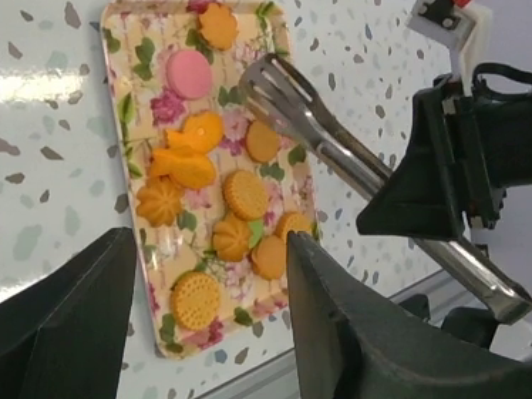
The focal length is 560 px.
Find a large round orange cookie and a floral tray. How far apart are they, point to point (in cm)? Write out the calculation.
Large round orange cookie: pixel (245, 191), depth ~ 50.1 cm
Floral tray: pixel (142, 29), depth ~ 46.3 cm
Difference across the image ~ 16.3 cm
Depth difference = 50.1 - 46.3 = 3.8 cm
Total distance = sqrt(difference across the image**2 + depth difference**2) = sqrt(16.3**2 + 3.8**2) = 16.7 cm
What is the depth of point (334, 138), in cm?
41.5
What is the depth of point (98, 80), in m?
0.435
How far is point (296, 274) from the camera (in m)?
0.119
